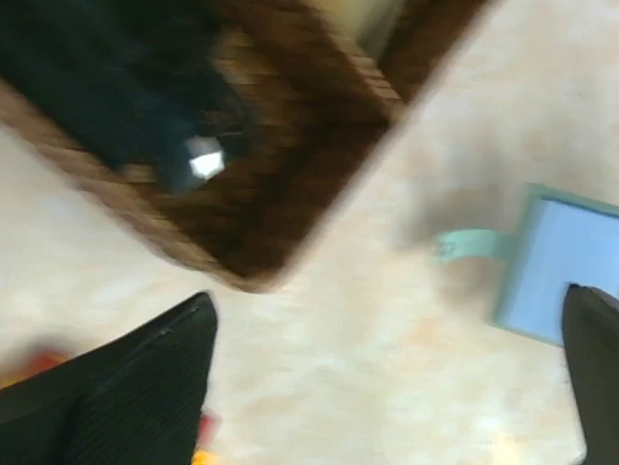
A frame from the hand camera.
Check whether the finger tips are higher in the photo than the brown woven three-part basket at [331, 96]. no
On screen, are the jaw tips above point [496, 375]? yes
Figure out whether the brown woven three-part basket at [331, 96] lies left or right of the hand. left
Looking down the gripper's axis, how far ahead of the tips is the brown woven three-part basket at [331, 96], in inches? 6.6
